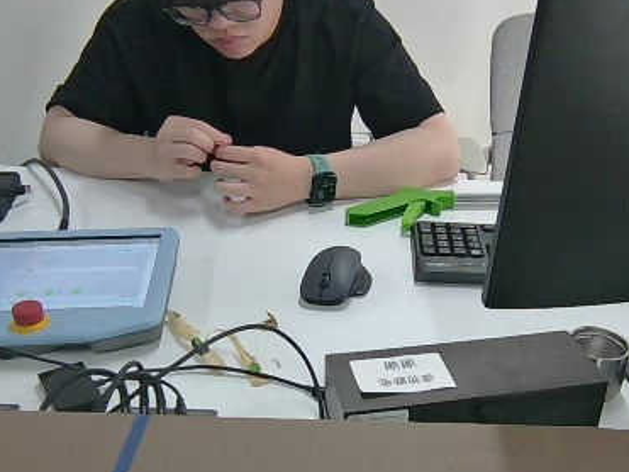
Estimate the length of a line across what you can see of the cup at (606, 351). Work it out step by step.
Real span ~ 5.8 cm
Edges: (594, 327), (622, 381)
Apparent span = sqrt((622 - 594)**2 + (381 - 327)**2) = 61 px
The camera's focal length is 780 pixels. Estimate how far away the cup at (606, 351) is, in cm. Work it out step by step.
Distance = focal length * real span / apparent span = 780 * 5.8 / 61 = 74.2 cm
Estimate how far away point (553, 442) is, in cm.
53.3
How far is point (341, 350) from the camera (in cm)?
79.8
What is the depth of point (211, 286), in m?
0.896
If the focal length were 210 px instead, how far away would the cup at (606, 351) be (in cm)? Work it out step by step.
Distance = focal length * real span / apparent span = 210 * 5.8 / 61 = 20.0 cm
